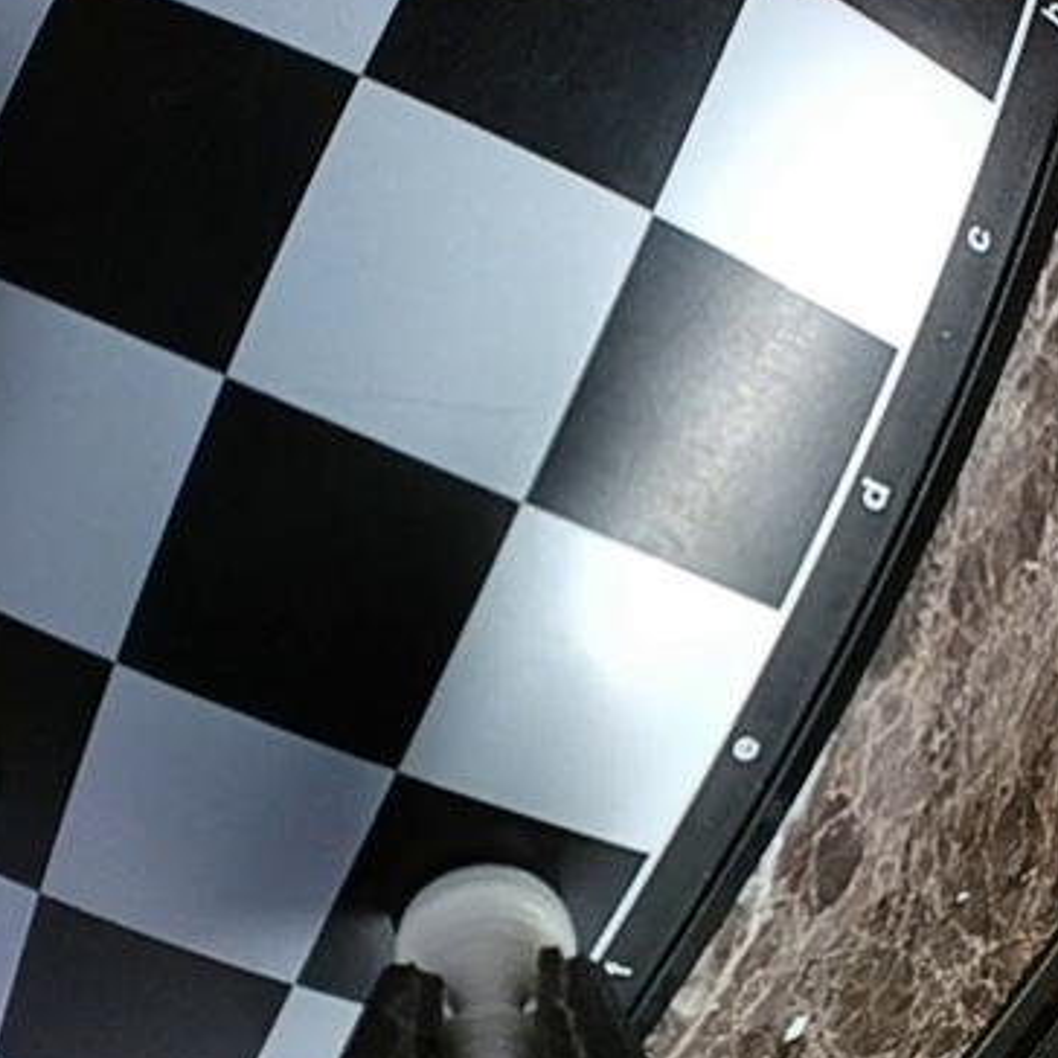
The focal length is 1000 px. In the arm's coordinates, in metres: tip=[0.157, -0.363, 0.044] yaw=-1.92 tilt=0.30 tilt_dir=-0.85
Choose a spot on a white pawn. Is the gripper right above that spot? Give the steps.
White pawn: at (489, 928)
Spot straight below the gripper: (493, 1000)
Offset right in the picture ≈ 0.001 m
Offset up in the picture ≈ 0.007 m
Picture right, in the arm's axes = (cos(yaw), sin(yaw)) = (cos(-1.92), sin(-1.92)) = (-0.342, -0.940)
Picture up, in the arm's axes = (-sin(yaw), cos(yaw)) = (0.940, -0.342)
Move = offset right * picture right + offset up * picture up = 0.001 * (-0.342, -0.940) + 0.007 * (0.940, -0.342) = (0.006, -0.003) m
Goal = tip + move = (0.157, -0.363) + (0.006, -0.003) = (0.163, -0.366) m
Length of the move = sqrt(0.006^2 + (-0.003)^2) = 0.007 m
Lined up (within 0.02 m)? 0.007 < 0.02, so yes
